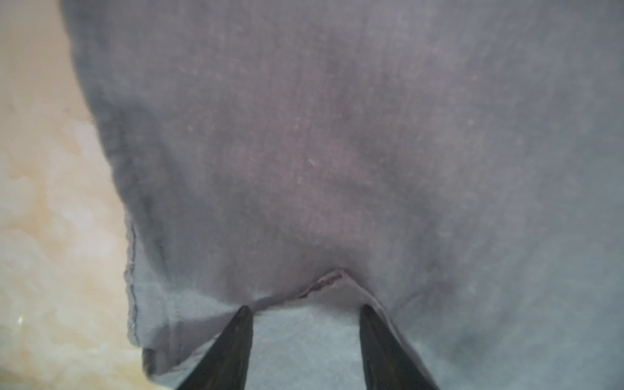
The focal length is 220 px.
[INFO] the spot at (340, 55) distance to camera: 0.065 m
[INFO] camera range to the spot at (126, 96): 0.075 m
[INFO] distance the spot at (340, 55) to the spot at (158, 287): 0.119 m
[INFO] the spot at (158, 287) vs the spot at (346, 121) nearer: the spot at (346, 121)
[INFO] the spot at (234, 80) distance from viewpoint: 0.070 m
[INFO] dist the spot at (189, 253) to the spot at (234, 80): 0.070 m
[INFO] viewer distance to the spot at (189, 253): 0.096 m
